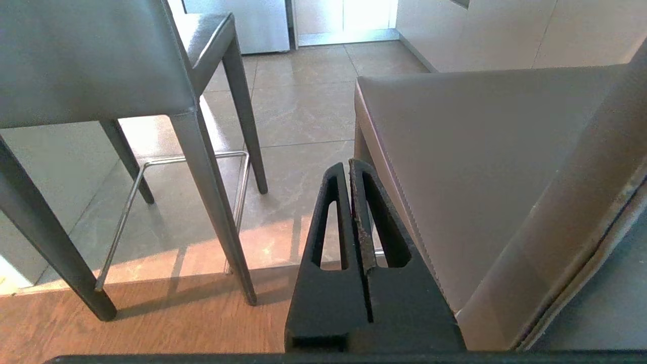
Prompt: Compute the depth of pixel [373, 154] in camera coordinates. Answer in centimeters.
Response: I'd say 38.2 cm.

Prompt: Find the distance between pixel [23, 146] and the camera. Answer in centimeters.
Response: Close to 87.1 cm.

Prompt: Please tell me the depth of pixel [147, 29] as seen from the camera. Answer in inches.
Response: 15.3 in from the camera.

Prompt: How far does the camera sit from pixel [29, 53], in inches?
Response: I'd say 15.4 in.

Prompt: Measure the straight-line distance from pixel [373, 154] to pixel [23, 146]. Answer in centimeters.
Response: Just about 102.4 cm.

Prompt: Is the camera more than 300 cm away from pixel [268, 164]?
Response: nope

